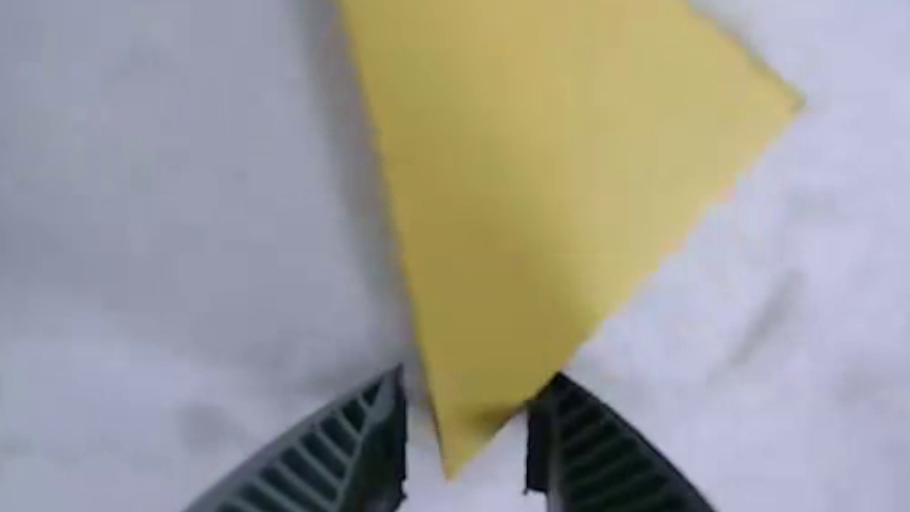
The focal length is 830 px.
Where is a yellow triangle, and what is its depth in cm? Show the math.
Pixel: (565, 114)
Opposite edges: (378, 142), (749, 56)
Size in pixels = sqrt((749 - 378)**2 + (142 - 56)**2) = 381 px
Actual size ~ 4.9 cm
Depth = focal length * actual size / size in pixels = 830 * 4.9 / 381 = 10.7 cm
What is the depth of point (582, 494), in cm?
10.0
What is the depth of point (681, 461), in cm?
13.5
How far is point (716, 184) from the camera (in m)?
0.113
